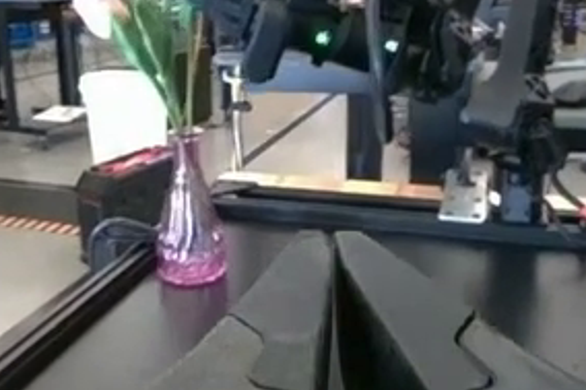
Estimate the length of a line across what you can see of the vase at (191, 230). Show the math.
Physical span ≈ 14.4 cm
Endpoints: (191, 133), (191, 285)
Span in pixels = 285 − 133 = 152 px
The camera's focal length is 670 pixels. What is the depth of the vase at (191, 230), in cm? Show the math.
Depth = focal length × physical span / span in pixels = 670 × 14.4 / 152 = 63.5 cm
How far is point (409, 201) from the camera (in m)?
0.812
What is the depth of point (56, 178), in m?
3.699
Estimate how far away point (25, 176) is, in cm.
375.2
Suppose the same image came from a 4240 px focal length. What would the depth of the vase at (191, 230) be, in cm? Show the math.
Depth = focal length × physical span / span in pixels = 4240 × 14.4 / 152 = 401.7 cm
